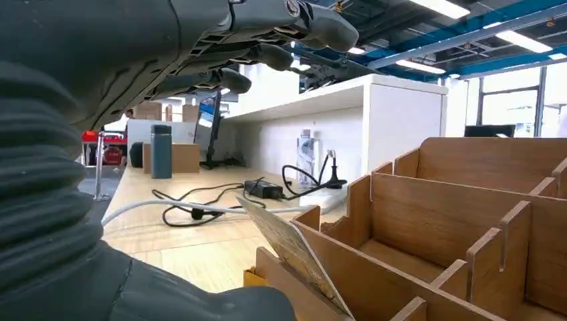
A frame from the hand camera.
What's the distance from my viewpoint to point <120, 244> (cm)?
37.0 centimetres.
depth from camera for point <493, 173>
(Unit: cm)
About 20.7 centimetres.
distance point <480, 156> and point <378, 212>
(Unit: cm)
They're about 8.5 centimetres apart.
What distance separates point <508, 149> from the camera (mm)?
199 millimetres.
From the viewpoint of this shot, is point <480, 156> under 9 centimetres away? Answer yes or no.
No
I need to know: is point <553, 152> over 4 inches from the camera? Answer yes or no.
Yes
